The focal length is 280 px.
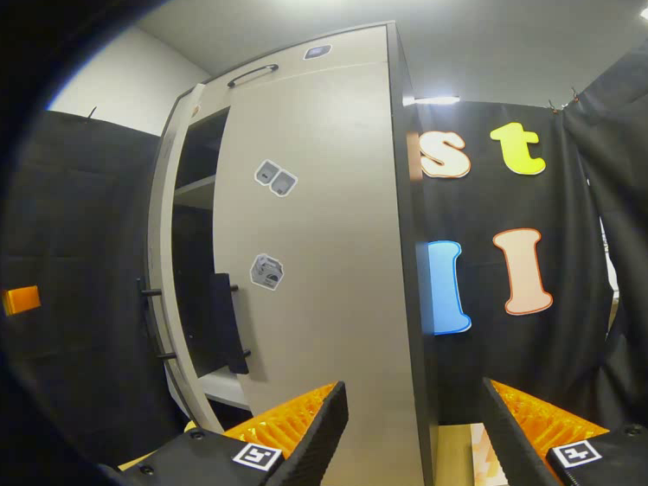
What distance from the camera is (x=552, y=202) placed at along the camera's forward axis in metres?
0.740

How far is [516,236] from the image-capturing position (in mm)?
752

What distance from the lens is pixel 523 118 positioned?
2.852 ft

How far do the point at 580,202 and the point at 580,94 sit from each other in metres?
0.553

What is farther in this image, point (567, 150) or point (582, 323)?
point (567, 150)

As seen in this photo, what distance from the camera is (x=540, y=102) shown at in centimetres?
91.1

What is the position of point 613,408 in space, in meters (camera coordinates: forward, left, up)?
(0.341, -0.888, -0.624)

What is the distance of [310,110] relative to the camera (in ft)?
1.093

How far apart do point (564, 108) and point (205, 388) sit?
1.696 metres

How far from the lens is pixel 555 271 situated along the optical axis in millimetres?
675

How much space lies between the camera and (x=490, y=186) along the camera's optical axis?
831 millimetres

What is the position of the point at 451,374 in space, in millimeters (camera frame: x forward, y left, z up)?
(706, -378, -479)

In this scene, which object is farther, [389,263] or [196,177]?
[196,177]

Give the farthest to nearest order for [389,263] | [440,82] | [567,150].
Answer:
[440,82] > [567,150] > [389,263]

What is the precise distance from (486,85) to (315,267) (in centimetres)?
148.8

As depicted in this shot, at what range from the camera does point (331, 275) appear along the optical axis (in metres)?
0.307

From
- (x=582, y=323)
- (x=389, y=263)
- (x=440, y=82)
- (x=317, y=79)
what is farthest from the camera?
(x=440, y=82)

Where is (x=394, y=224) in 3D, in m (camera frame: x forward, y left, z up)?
(0.295, -0.077, 0.024)

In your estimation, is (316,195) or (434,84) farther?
(434,84)

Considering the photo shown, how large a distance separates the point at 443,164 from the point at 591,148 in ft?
1.965

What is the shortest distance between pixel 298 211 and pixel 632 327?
99.0cm

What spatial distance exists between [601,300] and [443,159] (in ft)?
2.742

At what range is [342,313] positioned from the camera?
0.302 m
